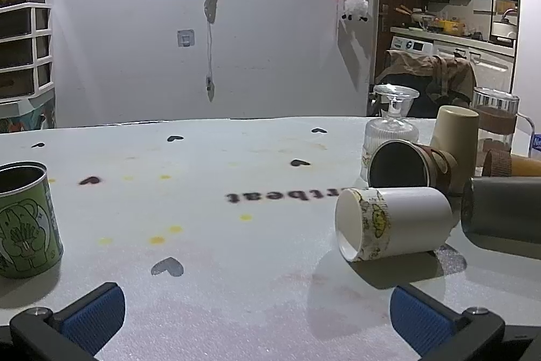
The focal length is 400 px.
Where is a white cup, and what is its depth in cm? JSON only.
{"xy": [379, 223], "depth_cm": 31.6}
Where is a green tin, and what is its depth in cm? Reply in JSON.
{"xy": [11, 197], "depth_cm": 28.0}
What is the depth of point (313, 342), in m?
0.261
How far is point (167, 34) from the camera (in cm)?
122.7
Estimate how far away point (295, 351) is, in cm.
25.3
